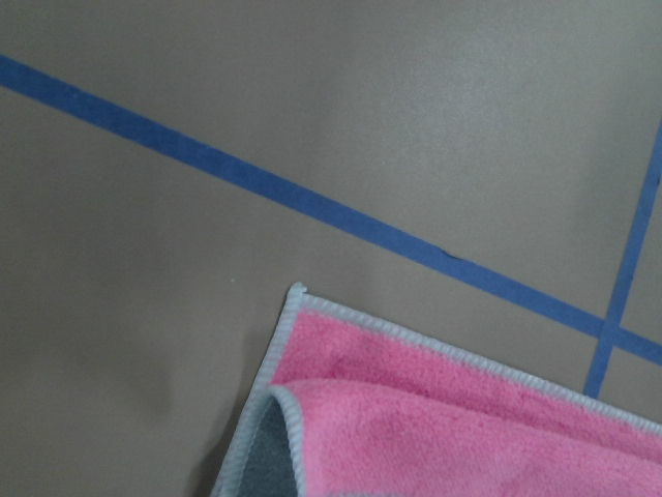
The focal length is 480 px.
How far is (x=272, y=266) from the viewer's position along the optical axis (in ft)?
0.639

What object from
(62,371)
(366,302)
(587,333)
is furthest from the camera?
(587,333)

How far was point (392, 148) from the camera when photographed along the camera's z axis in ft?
0.685

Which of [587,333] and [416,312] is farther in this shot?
[587,333]

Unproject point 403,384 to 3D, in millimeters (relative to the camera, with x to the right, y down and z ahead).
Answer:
(31, 57, 205)

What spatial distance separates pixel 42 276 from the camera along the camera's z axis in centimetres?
17.3

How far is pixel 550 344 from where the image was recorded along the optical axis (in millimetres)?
231

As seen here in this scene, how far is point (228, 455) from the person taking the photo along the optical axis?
0.618 feet

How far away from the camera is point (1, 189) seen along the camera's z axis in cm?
16.9

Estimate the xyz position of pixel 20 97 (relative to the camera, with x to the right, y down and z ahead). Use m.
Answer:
(-0.111, -0.055, 0.171)

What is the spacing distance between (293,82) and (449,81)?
2.83 inches

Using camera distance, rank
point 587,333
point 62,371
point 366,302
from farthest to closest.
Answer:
point 587,333
point 366,302
point 62,371

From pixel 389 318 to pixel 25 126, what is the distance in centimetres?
15.8

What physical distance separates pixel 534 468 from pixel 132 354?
18.2 centimetres

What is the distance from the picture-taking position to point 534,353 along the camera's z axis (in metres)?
0.228

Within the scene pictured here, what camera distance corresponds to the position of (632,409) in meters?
0.244

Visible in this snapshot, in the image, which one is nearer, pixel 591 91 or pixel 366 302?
pixel 366 302

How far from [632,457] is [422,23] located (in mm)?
229

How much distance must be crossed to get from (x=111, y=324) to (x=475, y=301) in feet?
0.504

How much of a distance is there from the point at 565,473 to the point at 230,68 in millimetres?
233

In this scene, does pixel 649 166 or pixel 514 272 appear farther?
pixel 649 166

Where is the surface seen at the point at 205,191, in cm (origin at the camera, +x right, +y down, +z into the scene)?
(-4.9, -2.3, 18.8)

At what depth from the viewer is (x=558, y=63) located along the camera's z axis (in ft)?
0.762
